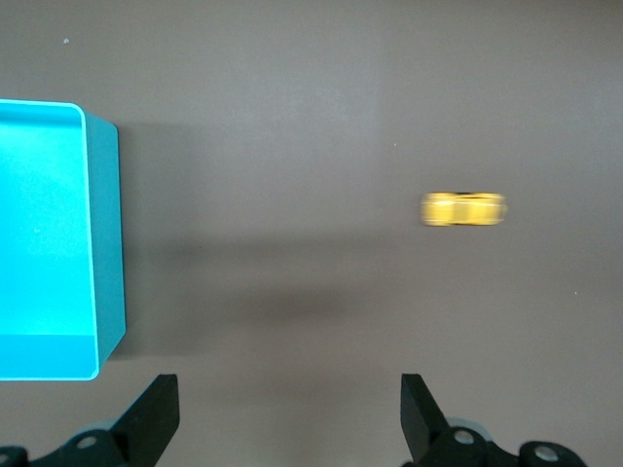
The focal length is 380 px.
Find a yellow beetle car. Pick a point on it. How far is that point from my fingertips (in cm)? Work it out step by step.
Where the fingertips would meet: pixel (290, 380), depth ≈ 16.4 cm
Yellow beetle car: pixel (444, 208), depth ≈ 54.3 cm
Ahead = object depth − fingertip depth = 54.3 − 16.4 = 37.9 cm
Right of the fingertips ≈ 19.7 cm
Down from the fingertips ≈ -10.4 cm
Straight-line distance = √(ahead² + right² + down²) = √(37.9² + 19.7² + (-10.4)²) = 44.0 cm
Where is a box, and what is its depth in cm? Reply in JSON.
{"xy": [61, 262], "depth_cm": 52.9}
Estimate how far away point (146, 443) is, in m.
0.122
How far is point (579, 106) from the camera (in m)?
0.535
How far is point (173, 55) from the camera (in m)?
0.486
